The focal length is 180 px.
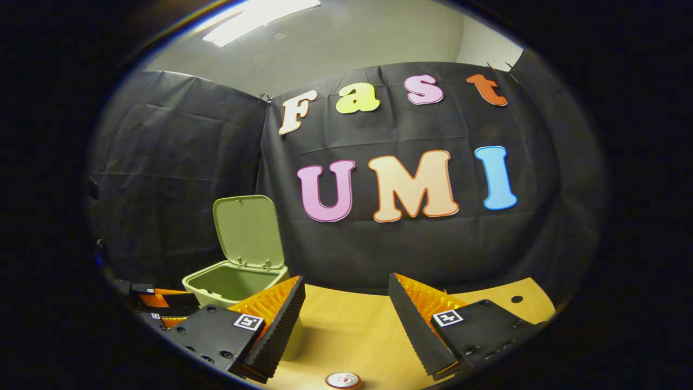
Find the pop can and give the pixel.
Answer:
(344,380)

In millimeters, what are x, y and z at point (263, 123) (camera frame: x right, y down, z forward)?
(-646, -821, 1201)

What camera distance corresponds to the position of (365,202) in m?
0.822

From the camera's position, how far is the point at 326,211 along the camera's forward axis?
0.914 m

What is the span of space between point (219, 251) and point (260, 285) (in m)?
0.753

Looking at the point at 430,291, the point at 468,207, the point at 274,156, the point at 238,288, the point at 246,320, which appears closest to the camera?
the point at 246,320

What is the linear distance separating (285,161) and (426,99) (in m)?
0.926

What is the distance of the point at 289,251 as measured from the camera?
1030 mm

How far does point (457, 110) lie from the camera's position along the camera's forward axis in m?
0.599

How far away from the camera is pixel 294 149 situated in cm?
102.9

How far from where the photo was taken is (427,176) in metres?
0.694

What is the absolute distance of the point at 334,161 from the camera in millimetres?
899

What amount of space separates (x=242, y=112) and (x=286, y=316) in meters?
1.507

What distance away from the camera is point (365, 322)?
488mm

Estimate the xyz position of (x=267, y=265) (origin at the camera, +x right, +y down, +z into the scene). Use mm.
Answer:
(-183, 148, 395)

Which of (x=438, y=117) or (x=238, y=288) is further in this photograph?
(x=438, y=117)

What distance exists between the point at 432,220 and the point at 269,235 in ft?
2.054

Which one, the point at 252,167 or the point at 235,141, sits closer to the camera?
the point at 235,141
